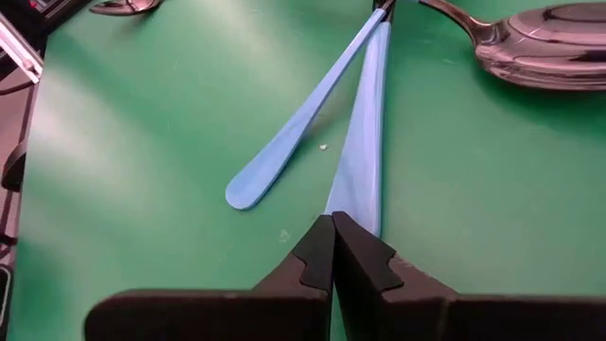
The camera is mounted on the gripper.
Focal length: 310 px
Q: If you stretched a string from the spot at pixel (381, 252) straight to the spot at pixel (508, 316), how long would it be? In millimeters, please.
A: Around 41 mm.
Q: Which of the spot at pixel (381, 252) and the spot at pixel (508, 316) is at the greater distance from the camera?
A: The spot at pixel (381, 252).
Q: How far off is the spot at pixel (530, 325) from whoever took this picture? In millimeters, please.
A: Around 34 mm.
